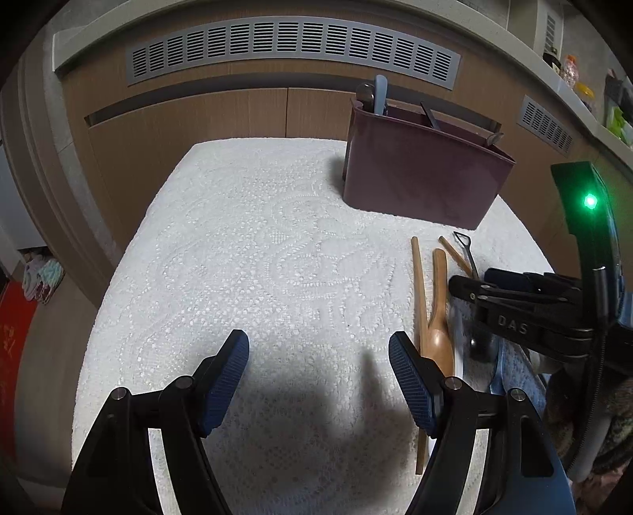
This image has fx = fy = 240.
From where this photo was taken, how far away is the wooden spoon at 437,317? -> 0.170 metres
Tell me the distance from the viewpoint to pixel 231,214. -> 0.230 metres
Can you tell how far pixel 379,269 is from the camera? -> 0.201 metres
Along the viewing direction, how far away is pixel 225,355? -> 0.092 metres
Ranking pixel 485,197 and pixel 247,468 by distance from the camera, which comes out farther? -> pixel 485,197
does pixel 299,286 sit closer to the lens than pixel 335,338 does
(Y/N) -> N
